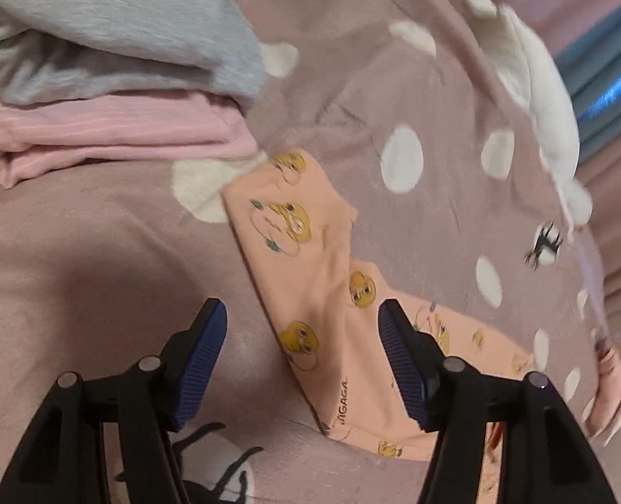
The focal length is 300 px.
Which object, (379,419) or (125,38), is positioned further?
(379,419)

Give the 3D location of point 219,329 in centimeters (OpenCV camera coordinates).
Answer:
(-3.3, 2.9, 10.7)

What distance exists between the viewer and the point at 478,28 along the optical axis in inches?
13.92

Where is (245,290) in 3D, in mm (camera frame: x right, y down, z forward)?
(-36, 22, 168)

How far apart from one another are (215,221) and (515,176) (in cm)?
41.8

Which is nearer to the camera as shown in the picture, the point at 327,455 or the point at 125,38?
the point at 125,38

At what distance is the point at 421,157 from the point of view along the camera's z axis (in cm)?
29.8

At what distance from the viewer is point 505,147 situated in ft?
1.096

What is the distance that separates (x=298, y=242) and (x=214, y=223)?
5.8 cm

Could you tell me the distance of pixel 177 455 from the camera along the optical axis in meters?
0.111

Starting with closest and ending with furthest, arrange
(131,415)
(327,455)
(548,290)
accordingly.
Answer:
(131,415), (327,455), (548,290)

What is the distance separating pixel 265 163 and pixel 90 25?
0.153 meters

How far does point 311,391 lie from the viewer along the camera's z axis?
6.49 inches

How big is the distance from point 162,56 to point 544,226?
1.800 ft

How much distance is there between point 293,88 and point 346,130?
0.069 metres

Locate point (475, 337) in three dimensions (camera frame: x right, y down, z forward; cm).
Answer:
(17.0, 9.1, 27.2)

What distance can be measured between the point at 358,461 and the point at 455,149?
0.337 m

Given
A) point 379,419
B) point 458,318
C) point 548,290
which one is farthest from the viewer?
point 548,290

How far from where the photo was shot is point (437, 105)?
297mm

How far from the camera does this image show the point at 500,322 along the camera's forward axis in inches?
12.77

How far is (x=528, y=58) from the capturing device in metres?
0.327

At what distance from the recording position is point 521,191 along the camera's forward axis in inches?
14.80

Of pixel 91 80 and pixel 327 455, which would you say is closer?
pixel 91 80
